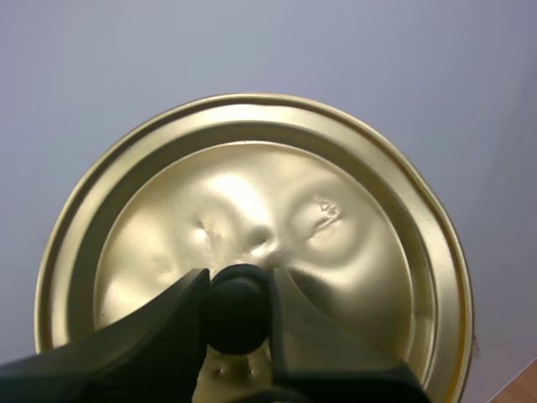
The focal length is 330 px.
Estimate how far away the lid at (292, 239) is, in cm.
14.6
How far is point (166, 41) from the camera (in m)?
0.311
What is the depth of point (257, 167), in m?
0.157
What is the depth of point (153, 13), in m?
0.308
